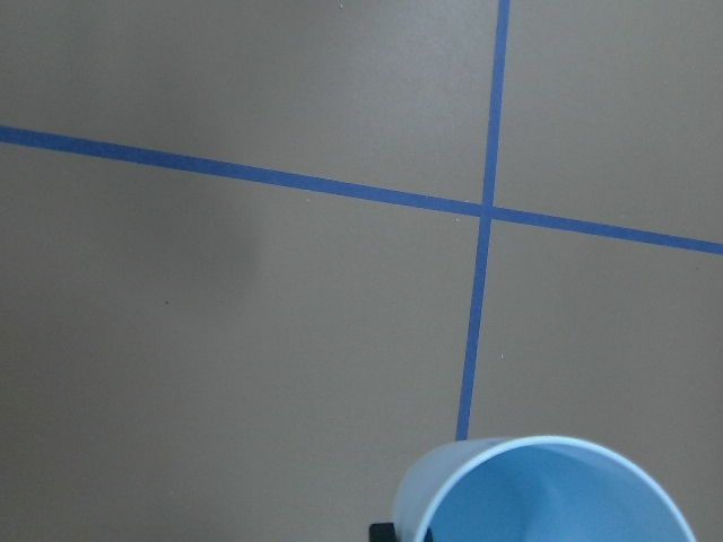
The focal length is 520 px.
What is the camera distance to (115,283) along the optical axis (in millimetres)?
336

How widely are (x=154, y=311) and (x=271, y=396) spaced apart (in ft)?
0.320

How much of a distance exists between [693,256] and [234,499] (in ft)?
1.414

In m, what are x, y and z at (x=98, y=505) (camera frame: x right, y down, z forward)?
(-0.167, 0.148, 0.333)

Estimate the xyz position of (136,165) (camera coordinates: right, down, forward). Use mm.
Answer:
(-145, -70, 338)

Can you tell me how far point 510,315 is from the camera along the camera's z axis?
16.36 inches

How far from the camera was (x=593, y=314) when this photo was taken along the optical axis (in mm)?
437

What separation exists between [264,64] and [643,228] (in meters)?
0.338

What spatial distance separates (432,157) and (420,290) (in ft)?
0.331

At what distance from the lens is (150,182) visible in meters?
0.341

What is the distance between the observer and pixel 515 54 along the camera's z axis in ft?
1.358

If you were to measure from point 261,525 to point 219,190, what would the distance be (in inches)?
9.14

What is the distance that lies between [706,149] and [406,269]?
1.005 ft

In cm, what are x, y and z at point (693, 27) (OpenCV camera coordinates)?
(29.4, -21.8, 46.2)

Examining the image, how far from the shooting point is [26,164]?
0.321m

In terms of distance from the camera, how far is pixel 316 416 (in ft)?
1.222

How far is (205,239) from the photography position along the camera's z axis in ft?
1.150

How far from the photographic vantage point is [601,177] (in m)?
0.437

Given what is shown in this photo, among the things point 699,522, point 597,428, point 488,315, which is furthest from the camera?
point 699,522

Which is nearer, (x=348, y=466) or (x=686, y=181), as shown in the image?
(x=348, y=466)

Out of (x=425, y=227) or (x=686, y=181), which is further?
(x=686, y=181)

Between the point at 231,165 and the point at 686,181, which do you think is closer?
the point at 231,165

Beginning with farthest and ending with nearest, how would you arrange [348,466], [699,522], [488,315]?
[699,522] → [488,315] → [348,466]
